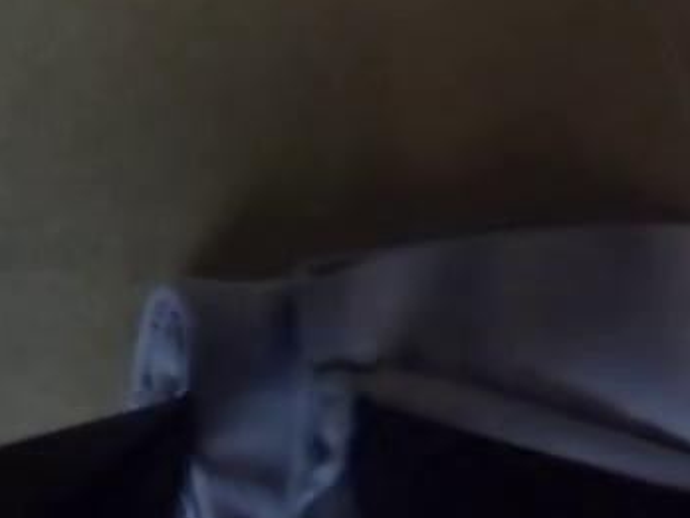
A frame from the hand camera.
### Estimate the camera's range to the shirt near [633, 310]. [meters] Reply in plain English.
Relative to the camera, the shirt near [633, 310] sits at a depth of 0.121 meters.

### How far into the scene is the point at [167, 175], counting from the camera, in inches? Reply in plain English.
Relative to the camera, the point at [167, 175] sits at a depth of 5.4 inches.

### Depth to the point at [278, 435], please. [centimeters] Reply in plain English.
From the viewpoint of this photo, the point at [278, 435] is 11.3 centimeters away.

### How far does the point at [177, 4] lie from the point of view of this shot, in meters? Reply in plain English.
The point at [177, 4] appears at a camera distance of 0.142 meters.

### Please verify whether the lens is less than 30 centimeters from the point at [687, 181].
yes

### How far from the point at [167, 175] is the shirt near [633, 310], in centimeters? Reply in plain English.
The segment joining the shirt near [633, 310] and the point at [167, 175] has a length of 9.6 centimeters.

